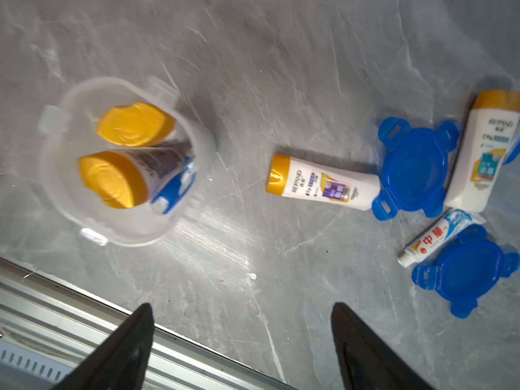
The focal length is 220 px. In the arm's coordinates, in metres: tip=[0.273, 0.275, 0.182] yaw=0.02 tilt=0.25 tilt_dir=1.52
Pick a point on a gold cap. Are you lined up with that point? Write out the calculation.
Gold cap: at (279, 174)
Where the gripper would land: (242, 204)
Gap right in the image ≈ 0.039 m
Gap up in the image ≈ 0.037 m
Image right, in the arm's axes = (cos(yaw), sin(yaw)) = (cos(0.02), sin(0.02)) = (1.000, 0.020)
Image up, in the arm's axes = (-sin(yaw), cos(yaw)) = (-0.020, 1.000)
Move = gap right × image right + gap up × image up = 0.039 × (1.000, 0.020) + 0.037 × (-0.020, 1.000) = (0.038, 0.038) m
Goal = tip + move = (0.273, 0.275) + (0.038, 0.038) = (0.311, 0.313) m
Distance to move = √(0.038² + 0.038²) = 0.054 m
Lined up (within 0.02 m)? 0.054 ≥ 0.02, so no
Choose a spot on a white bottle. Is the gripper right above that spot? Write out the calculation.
White bottle: at (495, 112)
Where the gripper would land: (242, 204)
Gap right in the image ≈ 0.262 m
Gap up in the image ≈ 0.096 m
Image right, in the arm's axes = (cos(yaw), sin(yaw)) = (cos(0.02), sin(0.02)) = (1.000, 0.020)
Image up, in the arm's axes = (-sin(yaw), cos(yaw)) = (-0.020, 1.000)
Move = gap right × image right + gap up × image up = 0.262 × (1.000, 0.020) + 0.096 × (-0.020, 1.000) = (0.260, 0.101) m
Goal = tip + move = (0.273, 0.275) + (0.260, 0.101) = (0.533, 0.376) m
Distance to move = √(0.260² + 0.101²) = 0.279 m
Lined up (within 0.02 m)? 0.279 ≥ 0.02, so no
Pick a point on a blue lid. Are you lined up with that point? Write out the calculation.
Blue lid: at (415, 167)
Where the gripper would land: (242, 204)
Gap right in the image ≈ 0.193 m
Gap up in the image ≈ 0.043 m
Image right, in the arm's axes = (cos(yaw), sin(yaw)) = (cos(0.02), sin(0.02)) = (1.000, 0.020)
Image up, in the arm's axes = (-sin(yaw), cos(yaw)) = (-0.020, 1.000)
Move = gap right × image right + gap up × image up = 0.193 × (1.000, 0.020) + 0.043 × (-0.020, 1.000) = (0.192, 0.047) m
Goal = tip + move = (0.273, 0.275) + (0.192, 0.047) = (0.465, 0.322) m
Distance to move = √(0.192² + 0.047²) = 0.198 m
Lined up (within 0.02 m)? 0.198 ≥ 0.02, so no
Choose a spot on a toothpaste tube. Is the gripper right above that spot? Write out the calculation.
Toothpaste tube: at (456, 218)
Where the gripper would land: (242, 204)
Gap right in the image ≈ 0.260 m
Gap up in the image ≈ -0.016 m
Image right, in the arm's axes = (cos(yaw), sin(yaw)) = (cos(0.02), sin(0.02)) = (1.000, 0.020)
Image up, in the arm's axes = (-sin(yaw), cos(yaw)) = (-0.020, 1.000)
Move = gap right × image right + gap up × image up = 0.260 × (1.000, 0.020) + (-0.016) × (-0.020, 1.000) = (0.260, -0.011) m
Goal = tip + move = (0.273, 0.275) + (0.260, -0.011) = (0.533, 0.264) m
Distance to move = √(0.260² + (-0.011)²) = 0.260 m
Lined up (within 0.02 m)? 0.260 ≥ 0.02, so no
